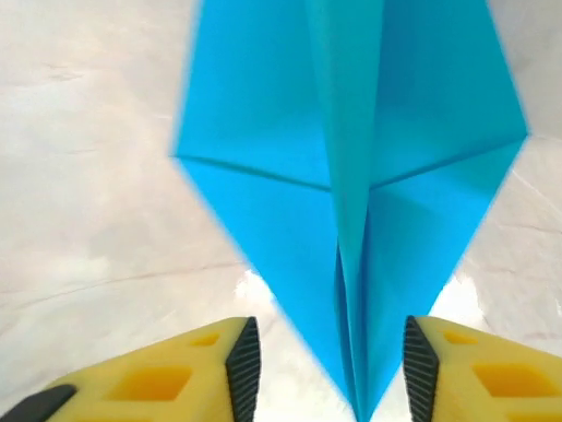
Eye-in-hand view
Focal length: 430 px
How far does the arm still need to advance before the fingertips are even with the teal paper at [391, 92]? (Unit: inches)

2.5 inches

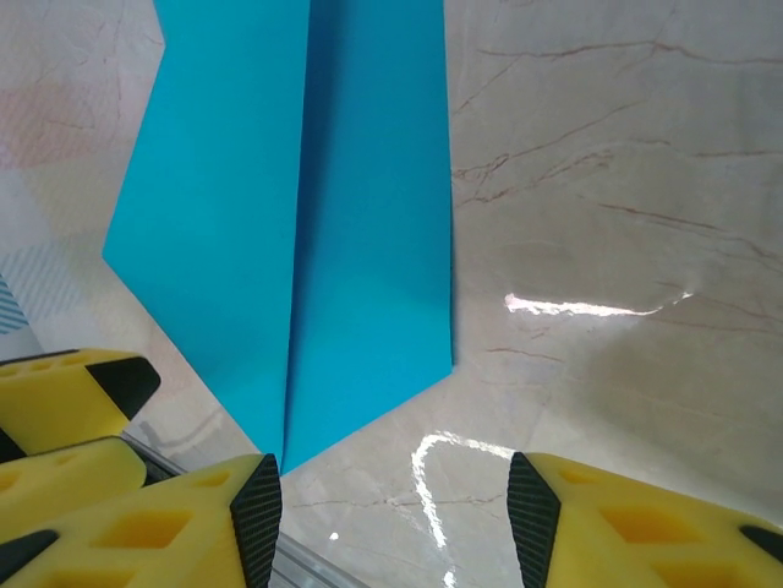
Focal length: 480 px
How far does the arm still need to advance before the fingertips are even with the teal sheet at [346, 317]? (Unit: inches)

2.0 inches

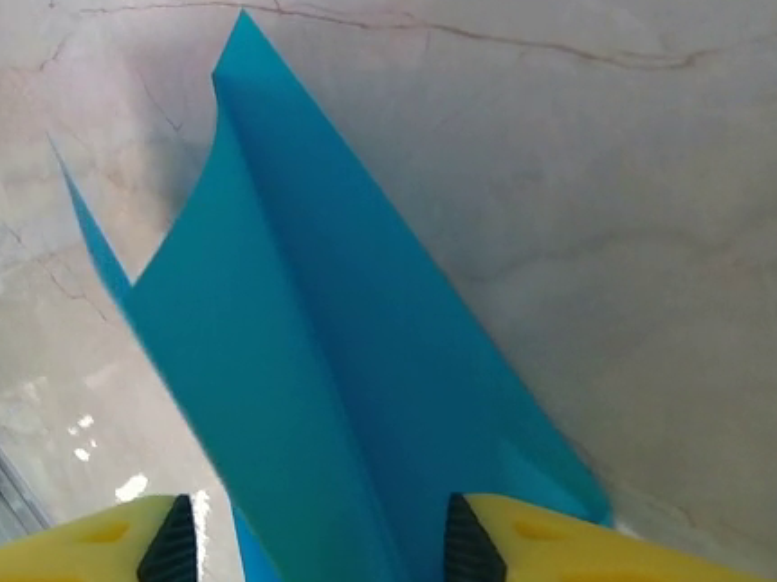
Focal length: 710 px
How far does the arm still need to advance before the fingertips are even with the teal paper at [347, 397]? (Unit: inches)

0.9 inches

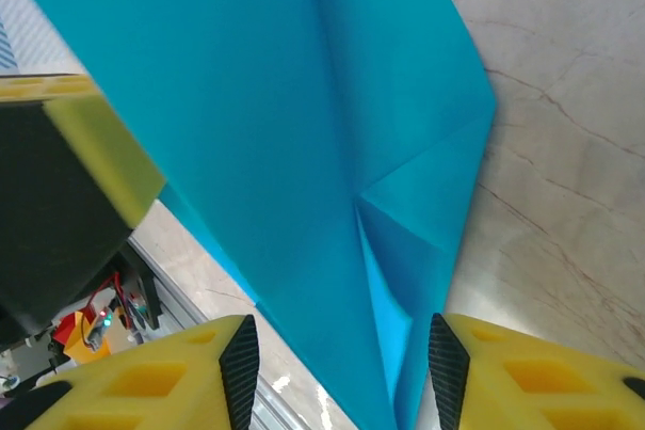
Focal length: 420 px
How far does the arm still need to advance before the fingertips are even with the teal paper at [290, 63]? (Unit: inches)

1.1 inches

